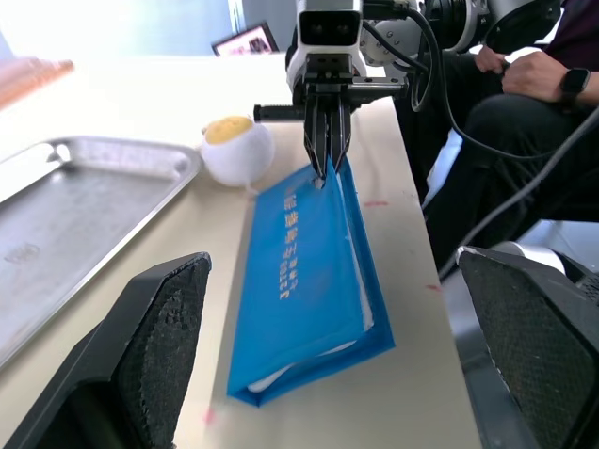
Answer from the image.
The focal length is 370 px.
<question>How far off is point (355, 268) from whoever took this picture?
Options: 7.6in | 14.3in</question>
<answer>7.6in</answer>
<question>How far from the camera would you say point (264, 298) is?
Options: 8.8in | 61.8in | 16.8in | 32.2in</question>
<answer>8.8in</answer>
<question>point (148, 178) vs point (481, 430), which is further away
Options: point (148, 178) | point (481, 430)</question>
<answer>point (148, 178)</answer>
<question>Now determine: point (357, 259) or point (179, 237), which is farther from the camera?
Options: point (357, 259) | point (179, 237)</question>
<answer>point (179, 237)</answer>
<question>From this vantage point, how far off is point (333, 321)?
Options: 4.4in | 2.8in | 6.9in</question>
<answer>6.9in</answer>
